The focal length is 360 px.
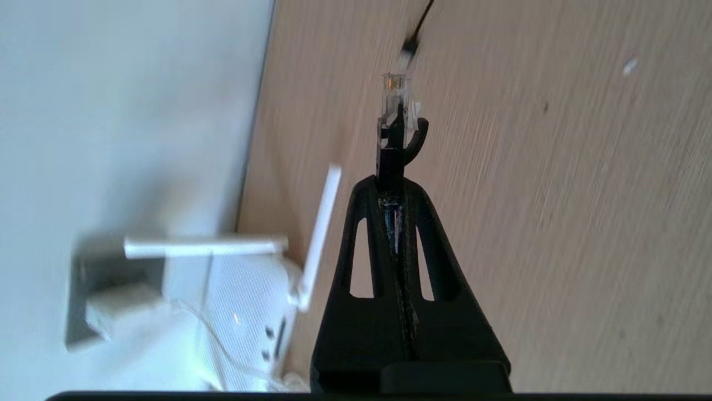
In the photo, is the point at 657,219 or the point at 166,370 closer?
the point at 657,219

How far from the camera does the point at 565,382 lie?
0.311 m

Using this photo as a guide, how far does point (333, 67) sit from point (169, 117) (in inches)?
7.06

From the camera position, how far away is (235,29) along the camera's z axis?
16.12 inches

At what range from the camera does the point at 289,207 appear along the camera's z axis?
44.0 centimetres

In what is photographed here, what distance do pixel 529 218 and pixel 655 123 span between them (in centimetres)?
11.4

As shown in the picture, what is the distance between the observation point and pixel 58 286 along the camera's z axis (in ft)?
1.071

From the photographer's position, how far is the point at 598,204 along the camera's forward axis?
294 millimetres

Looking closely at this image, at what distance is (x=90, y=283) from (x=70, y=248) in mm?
40

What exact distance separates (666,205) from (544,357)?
0.156 metres

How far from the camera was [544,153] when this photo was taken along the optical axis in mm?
311

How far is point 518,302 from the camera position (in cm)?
32.6

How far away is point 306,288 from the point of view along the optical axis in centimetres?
41.1

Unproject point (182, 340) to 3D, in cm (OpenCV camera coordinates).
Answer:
(-21.7, 17.6, 46.7)

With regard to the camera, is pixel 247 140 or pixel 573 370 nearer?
pixel 573 370

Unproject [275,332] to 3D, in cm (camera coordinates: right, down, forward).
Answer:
(-9.0, 15.0, 42.4)

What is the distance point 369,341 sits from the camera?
0.073 meters

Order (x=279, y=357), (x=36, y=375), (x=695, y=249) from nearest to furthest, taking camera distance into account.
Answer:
(x=695, y=249)
(x=36, y=375)
(x=279, y=357)

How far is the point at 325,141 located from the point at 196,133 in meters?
0.141

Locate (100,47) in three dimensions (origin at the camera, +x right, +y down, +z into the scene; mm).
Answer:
(-210, -129, 307)

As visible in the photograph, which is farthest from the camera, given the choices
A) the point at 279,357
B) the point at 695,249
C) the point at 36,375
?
the point at 279,357

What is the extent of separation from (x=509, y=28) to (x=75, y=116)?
37.7 cm

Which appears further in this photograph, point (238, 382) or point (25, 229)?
point (238, 382)
